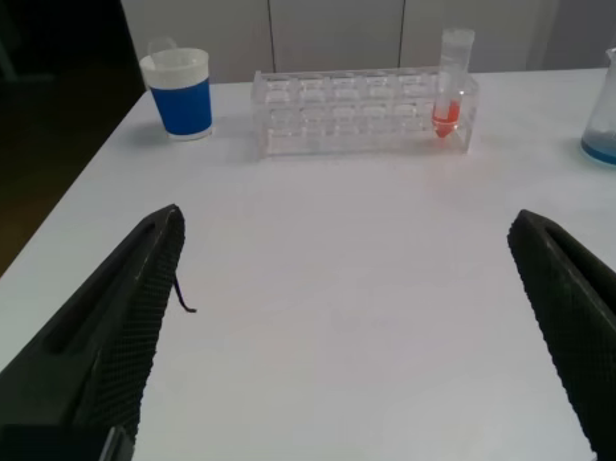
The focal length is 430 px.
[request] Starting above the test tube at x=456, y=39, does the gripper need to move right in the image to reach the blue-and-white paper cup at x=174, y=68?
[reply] no
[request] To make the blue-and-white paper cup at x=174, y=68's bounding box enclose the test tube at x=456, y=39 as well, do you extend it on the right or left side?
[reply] right
